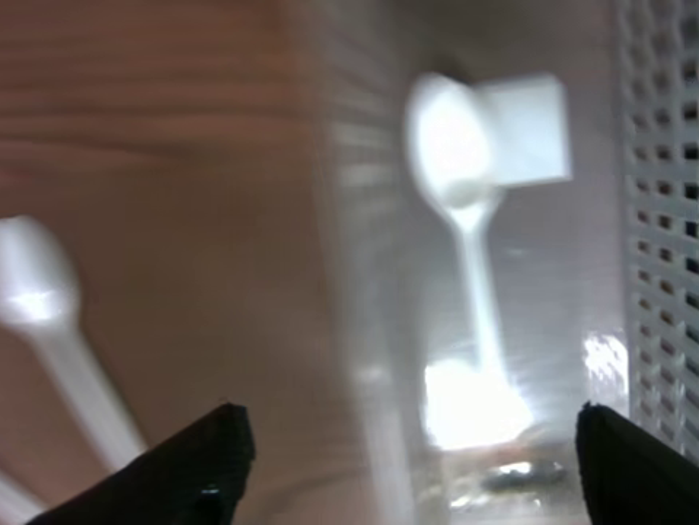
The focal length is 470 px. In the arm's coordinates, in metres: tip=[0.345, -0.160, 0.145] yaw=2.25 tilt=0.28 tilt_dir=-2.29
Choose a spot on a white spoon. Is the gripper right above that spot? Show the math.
White spoon: pixel (21, 276)
Where the gripper would land: (420, 277)
Offset right in the image ≈ -0.219 m
Offset up in the image ≈ -0.005 m
Image right, in the arm's axes = (cos(yaw), sin(yaw)) = (cos(2.25), sin(2.25)) = (-0.628, 0.778)
Image up, in the arm's axes = (-sin(yaw), cos(yaw)) = (-0.778, -0.628)
Move = offset right × image right + offset up × image up = -0.219 × (-0.628, 0.778) + (-0.005) × (-0.778, -0.628) = (0.141, -0.167) m
New position = tip + move = (0.345, -0.160) + (0.141, -0.167) = (0.486, -0.327) m
Length of the move = √(0.141² + (-0.167)²) = 0.219 m
Lined up (within 0.02 m)? 0.219 ≥ 0.02, so no
